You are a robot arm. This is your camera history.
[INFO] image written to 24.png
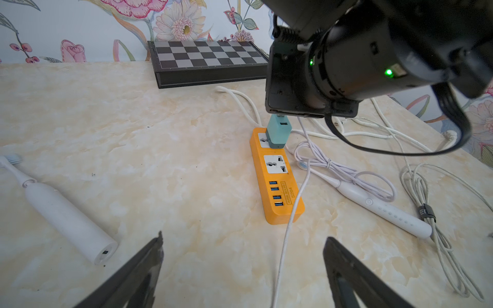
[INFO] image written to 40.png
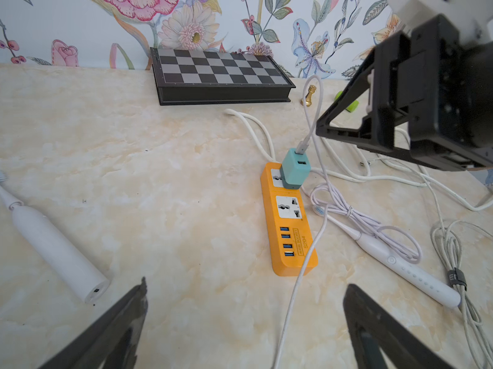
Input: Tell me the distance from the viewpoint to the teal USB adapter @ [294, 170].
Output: 28.5 cm
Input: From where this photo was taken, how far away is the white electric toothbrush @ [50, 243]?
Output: 21.3 cm
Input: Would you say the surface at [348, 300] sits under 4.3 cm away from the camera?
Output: Nope
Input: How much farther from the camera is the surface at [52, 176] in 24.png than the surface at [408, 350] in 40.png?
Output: 17.7 cm
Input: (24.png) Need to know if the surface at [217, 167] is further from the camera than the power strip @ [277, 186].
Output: Yep
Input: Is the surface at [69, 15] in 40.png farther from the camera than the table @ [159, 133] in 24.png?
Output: Yep
